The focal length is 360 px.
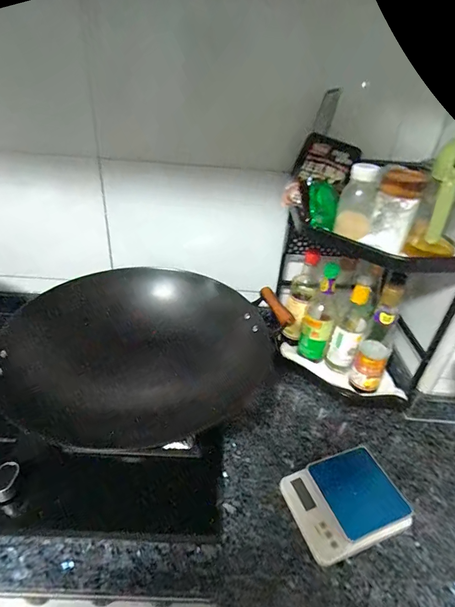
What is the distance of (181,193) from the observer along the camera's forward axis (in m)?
0.874

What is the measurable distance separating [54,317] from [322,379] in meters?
0.587

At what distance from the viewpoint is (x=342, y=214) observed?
0.625 m

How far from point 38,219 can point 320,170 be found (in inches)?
34.83

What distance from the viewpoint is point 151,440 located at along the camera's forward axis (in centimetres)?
64.9

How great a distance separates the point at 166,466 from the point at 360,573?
33.4 cm

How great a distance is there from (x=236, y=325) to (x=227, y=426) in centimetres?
19.6

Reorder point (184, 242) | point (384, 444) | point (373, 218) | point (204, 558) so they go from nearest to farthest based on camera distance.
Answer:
point (204, 558) < point (373, 218) < point (384, 444) < point (184, 242)

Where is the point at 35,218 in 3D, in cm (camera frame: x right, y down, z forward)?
(-59.9, -26.5, 110.8)

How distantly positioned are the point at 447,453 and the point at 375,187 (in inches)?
20.79

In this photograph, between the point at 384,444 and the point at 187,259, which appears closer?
the point at 384,444

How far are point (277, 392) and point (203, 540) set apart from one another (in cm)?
32.8

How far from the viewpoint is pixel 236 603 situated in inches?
18.67

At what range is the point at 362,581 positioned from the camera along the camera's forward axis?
1.656 feet

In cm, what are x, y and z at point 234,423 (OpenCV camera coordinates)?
(1.4, 23.3, 68.9)

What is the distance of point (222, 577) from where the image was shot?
1.631 feet

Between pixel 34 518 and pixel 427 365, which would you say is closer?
pixel 34 518

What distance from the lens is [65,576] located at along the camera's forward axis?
1.587ft

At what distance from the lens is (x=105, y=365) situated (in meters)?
0.690

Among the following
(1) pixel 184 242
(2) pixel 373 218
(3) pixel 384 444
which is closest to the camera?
(2) pixel 373 218

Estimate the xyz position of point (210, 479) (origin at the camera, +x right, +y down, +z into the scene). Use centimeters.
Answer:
(-2.9, 30.0, 60.7)

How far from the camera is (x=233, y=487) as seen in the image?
60.2cm

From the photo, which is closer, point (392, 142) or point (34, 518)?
point (34, 518)
